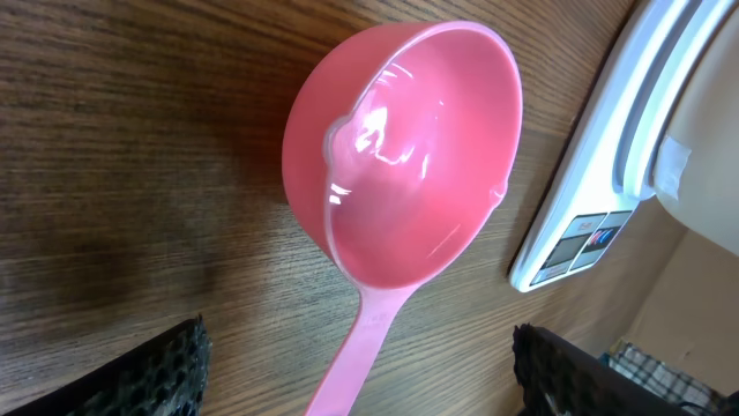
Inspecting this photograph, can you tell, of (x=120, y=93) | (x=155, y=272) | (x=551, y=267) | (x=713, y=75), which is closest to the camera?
(x=120, y=93)

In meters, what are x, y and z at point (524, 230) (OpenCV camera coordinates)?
(0.099, 0.014, 0.238)

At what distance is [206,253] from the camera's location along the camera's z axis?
0.10m

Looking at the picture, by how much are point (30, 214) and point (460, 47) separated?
10.3 centimetres

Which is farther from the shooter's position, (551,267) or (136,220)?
(551,267)

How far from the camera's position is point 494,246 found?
221mm

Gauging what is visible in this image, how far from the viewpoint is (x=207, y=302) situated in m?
0.11

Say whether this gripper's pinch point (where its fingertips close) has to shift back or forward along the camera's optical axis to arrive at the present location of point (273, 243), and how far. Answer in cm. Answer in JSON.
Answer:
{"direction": "forward", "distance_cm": 2.2}

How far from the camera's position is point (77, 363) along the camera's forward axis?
9.4 centimetres

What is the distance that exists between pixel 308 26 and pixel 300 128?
0.03 m

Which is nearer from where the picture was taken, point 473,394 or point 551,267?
point 551,267

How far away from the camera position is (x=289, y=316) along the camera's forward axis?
0.445 ft

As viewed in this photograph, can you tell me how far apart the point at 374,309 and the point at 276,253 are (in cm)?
3.7

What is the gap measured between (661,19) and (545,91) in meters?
0.07

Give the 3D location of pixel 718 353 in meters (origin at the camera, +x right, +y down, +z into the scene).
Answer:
(0.748, 0.308, 0.796)

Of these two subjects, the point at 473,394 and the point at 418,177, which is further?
the point at 473,394

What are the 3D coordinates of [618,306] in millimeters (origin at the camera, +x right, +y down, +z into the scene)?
(430, 169, 642)

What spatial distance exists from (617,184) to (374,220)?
200 mm

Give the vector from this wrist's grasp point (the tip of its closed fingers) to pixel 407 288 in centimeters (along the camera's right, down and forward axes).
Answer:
(1.2, -1.0, 1.6)

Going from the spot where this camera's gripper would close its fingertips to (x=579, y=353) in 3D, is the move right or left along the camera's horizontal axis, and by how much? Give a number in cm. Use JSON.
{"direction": "right", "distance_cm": 4.4}

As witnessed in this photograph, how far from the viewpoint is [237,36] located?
8.6cm

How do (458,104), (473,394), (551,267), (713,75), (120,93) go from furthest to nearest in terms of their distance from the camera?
1. (473,394)
2. (551,267)
3. (713,75)
4. (458,104)
5. (120,93)

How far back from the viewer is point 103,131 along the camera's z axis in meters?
0.08

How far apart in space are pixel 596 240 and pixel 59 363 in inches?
12.79

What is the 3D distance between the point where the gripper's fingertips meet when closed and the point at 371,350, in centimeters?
1.9

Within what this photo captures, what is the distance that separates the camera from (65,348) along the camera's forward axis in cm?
9.1

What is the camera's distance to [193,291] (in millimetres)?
107
